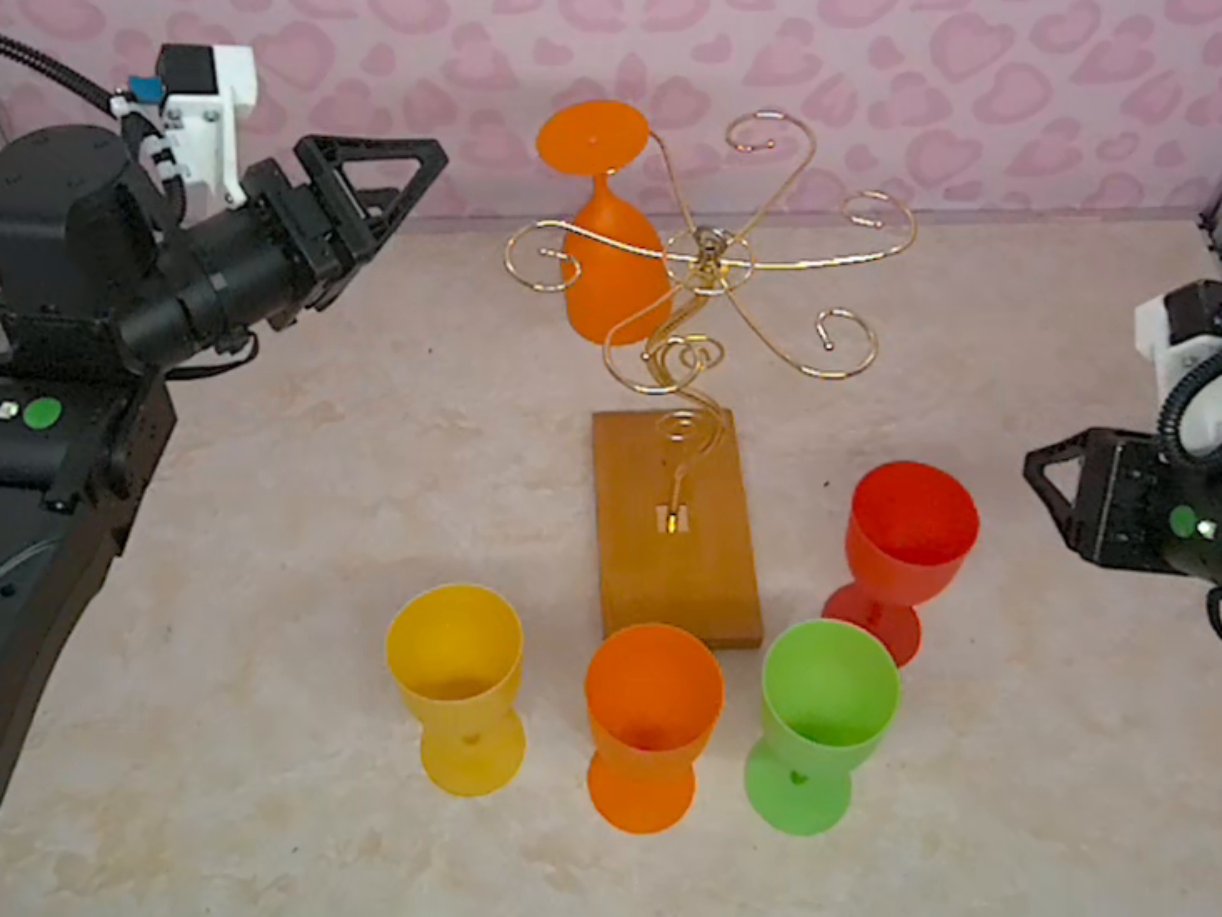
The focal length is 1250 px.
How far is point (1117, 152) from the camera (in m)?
1.207
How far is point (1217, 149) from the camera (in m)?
1.205
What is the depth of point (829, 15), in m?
1.089
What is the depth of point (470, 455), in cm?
105.9
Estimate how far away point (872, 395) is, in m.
1.095
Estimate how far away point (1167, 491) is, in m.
0.604
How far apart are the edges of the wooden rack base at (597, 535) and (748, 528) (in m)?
0.122
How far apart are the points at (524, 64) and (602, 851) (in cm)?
65.8
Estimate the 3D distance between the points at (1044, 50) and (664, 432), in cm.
53.1
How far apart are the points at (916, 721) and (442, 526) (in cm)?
39.5
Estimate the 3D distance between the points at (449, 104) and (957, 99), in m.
0.472
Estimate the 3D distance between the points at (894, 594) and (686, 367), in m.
0.217
